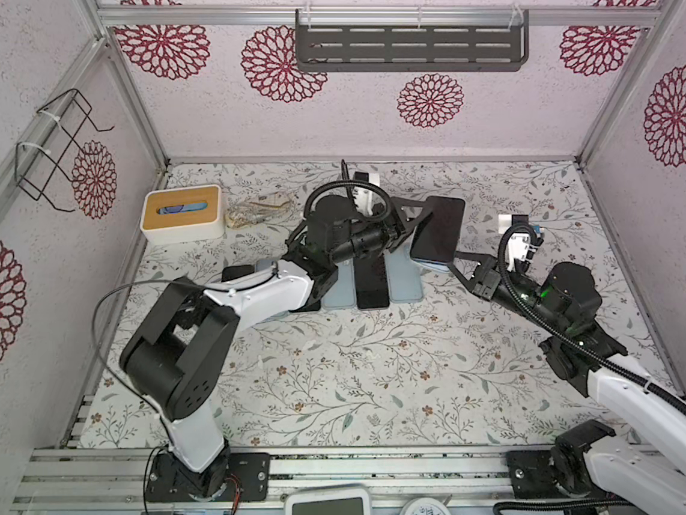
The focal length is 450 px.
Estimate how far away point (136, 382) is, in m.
0.490
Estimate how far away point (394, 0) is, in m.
0.938
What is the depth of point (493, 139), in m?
1.253
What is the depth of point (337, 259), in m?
0.732
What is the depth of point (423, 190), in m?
1.174
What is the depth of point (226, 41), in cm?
99.9
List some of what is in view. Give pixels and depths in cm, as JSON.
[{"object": "white box with wooden top", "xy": [176, 214], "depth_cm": 107.0}]
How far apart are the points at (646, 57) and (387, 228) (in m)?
0.761
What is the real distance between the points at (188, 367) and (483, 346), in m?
0.634
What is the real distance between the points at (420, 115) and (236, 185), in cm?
52.3
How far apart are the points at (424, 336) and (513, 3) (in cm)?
71.9
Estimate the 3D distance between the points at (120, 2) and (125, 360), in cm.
77.5
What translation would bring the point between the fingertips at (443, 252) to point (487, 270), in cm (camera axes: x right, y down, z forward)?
5.8, 2.2, -5.1
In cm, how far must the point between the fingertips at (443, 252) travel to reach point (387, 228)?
10.2
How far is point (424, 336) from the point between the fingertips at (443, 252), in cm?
26.6
